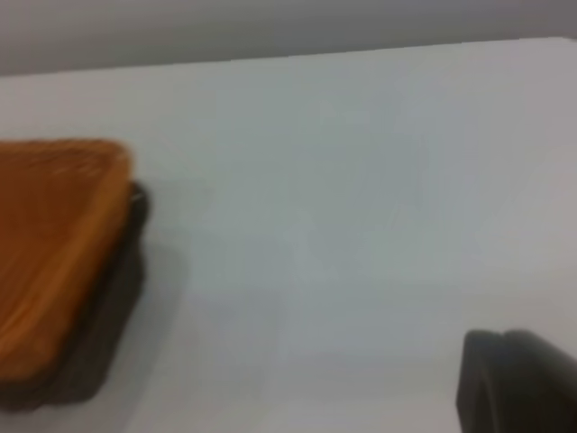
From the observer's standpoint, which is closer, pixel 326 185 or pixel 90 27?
pixel 326 185

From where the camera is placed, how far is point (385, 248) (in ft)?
1.399

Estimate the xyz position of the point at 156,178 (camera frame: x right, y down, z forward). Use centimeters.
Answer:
(-11.8, -4.0, 51.1)

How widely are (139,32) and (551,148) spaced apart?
1.577 feet

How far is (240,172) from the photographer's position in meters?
0.503

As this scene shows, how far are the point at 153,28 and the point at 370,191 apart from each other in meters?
0.369

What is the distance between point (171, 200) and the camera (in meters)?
0.491

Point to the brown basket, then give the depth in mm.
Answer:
[55, 244], 465 mm

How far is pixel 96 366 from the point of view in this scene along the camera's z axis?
371 millimetres

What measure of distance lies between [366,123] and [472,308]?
0.721 ft

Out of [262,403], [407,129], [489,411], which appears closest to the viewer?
[489,411]

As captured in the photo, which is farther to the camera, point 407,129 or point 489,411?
point 407,129

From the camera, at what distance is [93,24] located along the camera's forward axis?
2.197 ft

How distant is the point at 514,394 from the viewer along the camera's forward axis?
95 millimetres

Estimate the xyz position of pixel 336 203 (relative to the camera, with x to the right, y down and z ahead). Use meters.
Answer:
(0.045, -0.015, 0.465)

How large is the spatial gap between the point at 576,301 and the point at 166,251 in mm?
307

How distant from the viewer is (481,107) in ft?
1.732

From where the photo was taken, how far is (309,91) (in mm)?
571
